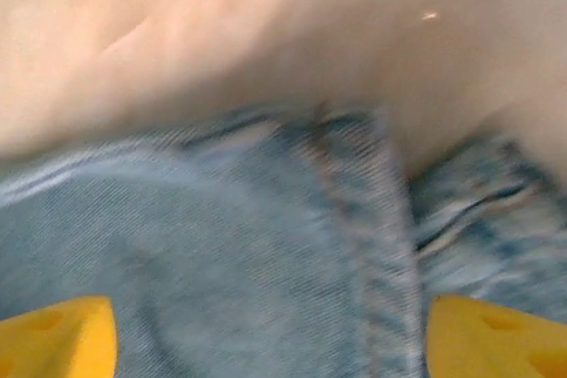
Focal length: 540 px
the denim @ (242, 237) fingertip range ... 7.8 centimeters
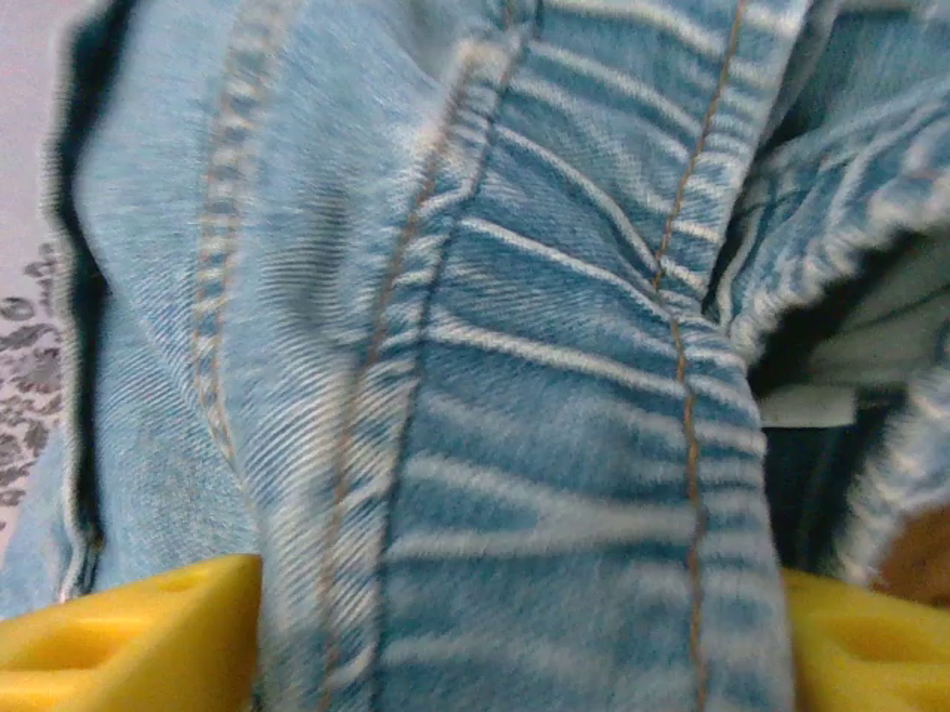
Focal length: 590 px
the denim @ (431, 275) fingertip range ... 5.0 centimeters
